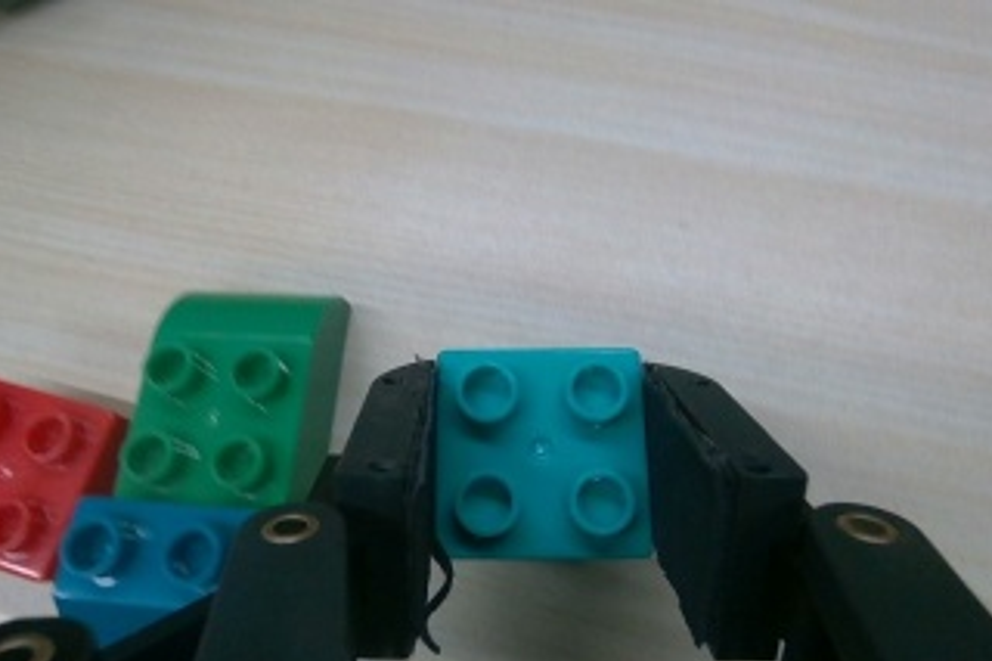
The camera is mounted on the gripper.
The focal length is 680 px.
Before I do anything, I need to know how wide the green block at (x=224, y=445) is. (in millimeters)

approximately 34 millimeters

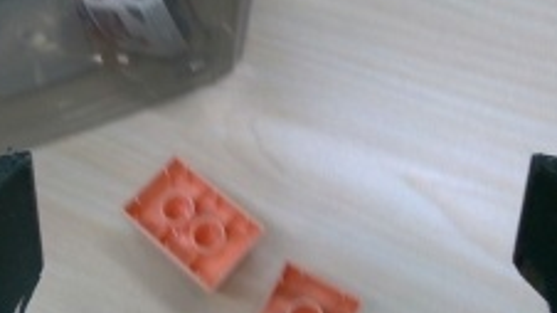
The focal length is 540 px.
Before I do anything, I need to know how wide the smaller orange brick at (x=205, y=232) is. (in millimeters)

approximately 31 millimeters

